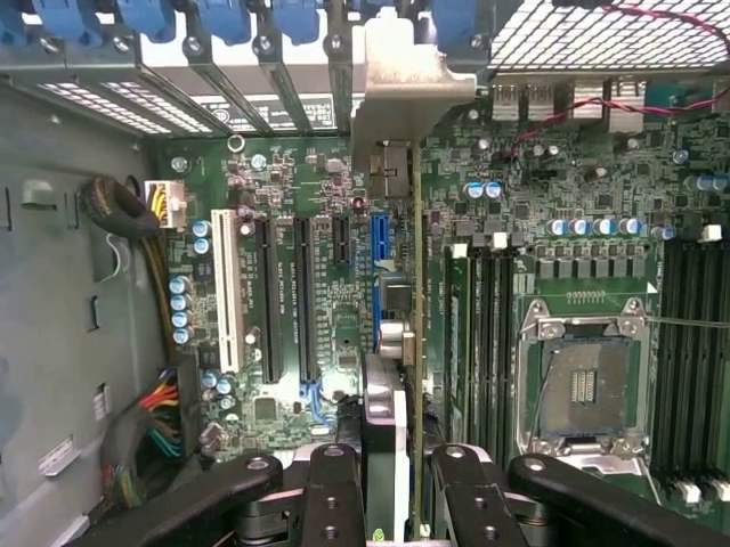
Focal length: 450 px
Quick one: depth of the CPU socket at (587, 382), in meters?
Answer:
About 0.256 m
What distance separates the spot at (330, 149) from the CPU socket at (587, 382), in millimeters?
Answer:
About 196 mm
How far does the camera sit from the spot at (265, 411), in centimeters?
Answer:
About 25.4 cm
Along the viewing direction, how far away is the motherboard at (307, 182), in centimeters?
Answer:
About 24.0 cm
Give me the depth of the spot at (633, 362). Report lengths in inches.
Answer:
About 10.1 in
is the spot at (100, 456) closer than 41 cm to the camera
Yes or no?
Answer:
Yes
